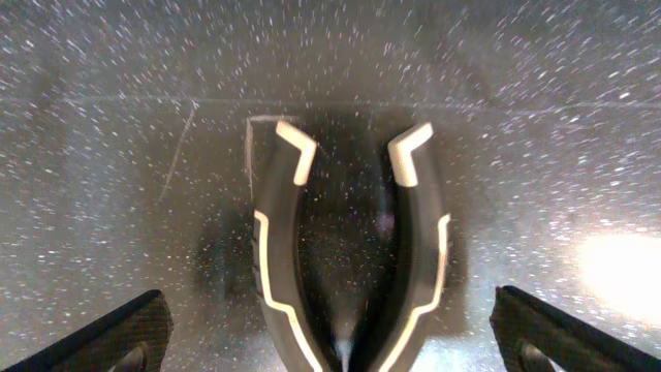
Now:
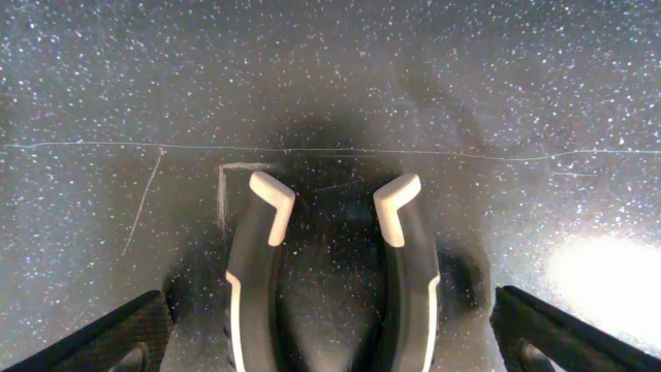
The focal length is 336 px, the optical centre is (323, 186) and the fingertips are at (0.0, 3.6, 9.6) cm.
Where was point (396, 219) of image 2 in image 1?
[409, 160]
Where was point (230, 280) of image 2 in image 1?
[259, 217]
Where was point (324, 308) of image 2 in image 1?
[342, 251]
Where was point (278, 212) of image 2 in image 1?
[302, 153]
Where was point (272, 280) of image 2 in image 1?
[296, 220]
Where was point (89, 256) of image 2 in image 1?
[130, 202]
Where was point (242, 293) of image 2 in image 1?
[269, 229]
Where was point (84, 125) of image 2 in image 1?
[125, 81]
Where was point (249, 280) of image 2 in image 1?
[276, 217]
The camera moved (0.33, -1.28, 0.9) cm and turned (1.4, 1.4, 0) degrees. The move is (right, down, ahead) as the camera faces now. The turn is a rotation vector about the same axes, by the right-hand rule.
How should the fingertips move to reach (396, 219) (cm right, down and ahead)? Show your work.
Match in image 1: (409, 160)
Lens distortion: small
Without the rotation = (409, 160) rotated by (-1.4, -1.4, 0) degrees = (400, 168)
Parallax in y = 168 - 219 = -51 px
Pixels from centre = 168 - 186 = -18 px
Depth = (focal length × move down - pixels from centre × move ahead) / parallax = (336 × (-1.28) - (-18) × 0.9) / (-51) = (-430.08 - (-16.2)) / (-51) = -413.88 / (-51) = 8.1 cm
Right of the camera = (x - centre x) × depth / focal length = (396 - 323) × 8.1 / 336 = 1.8 cm
Down from the camera = (y - centre y) × depth / focal length = (219 - 186) × 8.1 / 336 = 0.8 cm
From the fingertips = (right, down, depth) - fingertips = (1.8, 0.8, 8.1) - (0.0, 3.6, 9.6) = (1.8, -2.8, -1.5) cm
Between the fingers? no
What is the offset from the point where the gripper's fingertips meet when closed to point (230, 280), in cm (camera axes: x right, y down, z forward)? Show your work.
Match in image 1: (259, 217)
Lens distortion: small
Without the rotation = (259, 217) rotated by (-1.4, -1.4, 0) degrees = (250, 225)
Parallax in y = 225 - 280 = -55 px
Pixels from centre = 225 - 186 = 39 px
Depth = (focal length × move down - pixels from centre × move ahead) / parallax = (336 × (-1.28) - 39 × 0.9) / (-55) = (-430.08 - 35.1) / (-55) = -465.18 / (-55) = 8.5 cm
Right of the camera = (x - centre x) × depth / focal length = (230 - 323) × 8.5 / 336 = -2.4 cm
Down from the camera = (y - centre y) × depth / focal length = (280 - 186) × 8.5 / 336 = 2.4 cm
From the fingertips = (right, down, depth) - fingertips = (-2.4, 2.4, 8.5) - (0.0, 3.6, 9.6) = (-2.4, -1.2, -1.1) cm
Between the fingers? maybe
